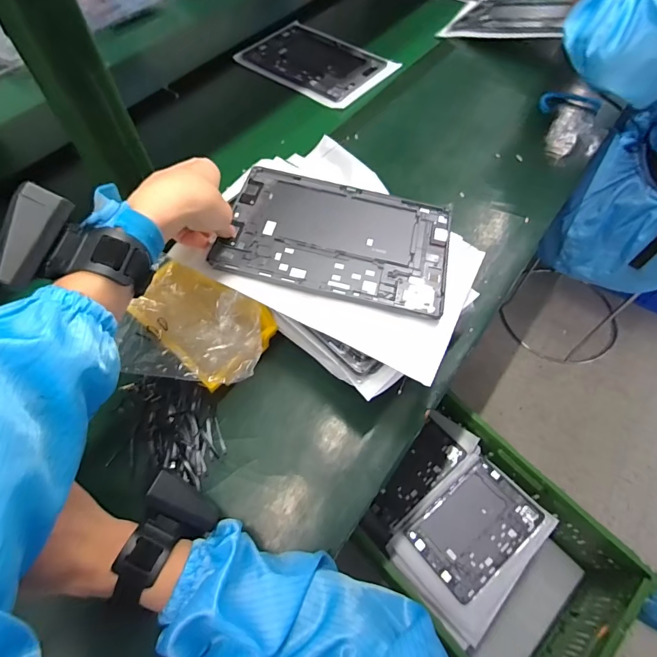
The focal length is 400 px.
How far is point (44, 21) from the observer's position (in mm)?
279

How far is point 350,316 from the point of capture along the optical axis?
1.370 feet

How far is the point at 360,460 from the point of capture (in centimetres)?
43.2

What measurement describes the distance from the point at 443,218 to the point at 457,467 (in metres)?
0.649

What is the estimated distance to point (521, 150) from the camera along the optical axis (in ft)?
2.297

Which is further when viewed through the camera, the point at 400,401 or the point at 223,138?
the point at 223,138

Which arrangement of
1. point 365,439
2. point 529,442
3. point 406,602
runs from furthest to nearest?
point 529,442 → point 365,439 → point 406,602

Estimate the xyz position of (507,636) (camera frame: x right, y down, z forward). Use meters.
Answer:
(0.409, 0.703, 0.916)

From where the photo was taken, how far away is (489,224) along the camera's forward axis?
1.995 ft

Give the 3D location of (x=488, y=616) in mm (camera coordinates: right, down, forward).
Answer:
(304, 548, 763)

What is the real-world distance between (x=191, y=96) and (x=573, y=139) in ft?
2.311

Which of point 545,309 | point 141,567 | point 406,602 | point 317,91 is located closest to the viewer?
point 141,567

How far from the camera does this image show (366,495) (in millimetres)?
412

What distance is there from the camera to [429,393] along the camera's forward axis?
18.54 inches

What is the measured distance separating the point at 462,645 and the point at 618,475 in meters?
0.684

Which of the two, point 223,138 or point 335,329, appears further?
point 223,138

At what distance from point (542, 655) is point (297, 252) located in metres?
1.043

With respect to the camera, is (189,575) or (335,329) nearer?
(189,575)

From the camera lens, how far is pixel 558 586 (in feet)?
3.098

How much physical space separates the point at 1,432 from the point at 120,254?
130 mm

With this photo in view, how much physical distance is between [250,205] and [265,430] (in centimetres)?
26.4

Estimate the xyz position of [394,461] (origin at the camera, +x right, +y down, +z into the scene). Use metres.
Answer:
(0.071, 0.143, 0.433)

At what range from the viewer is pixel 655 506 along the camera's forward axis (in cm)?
105.8
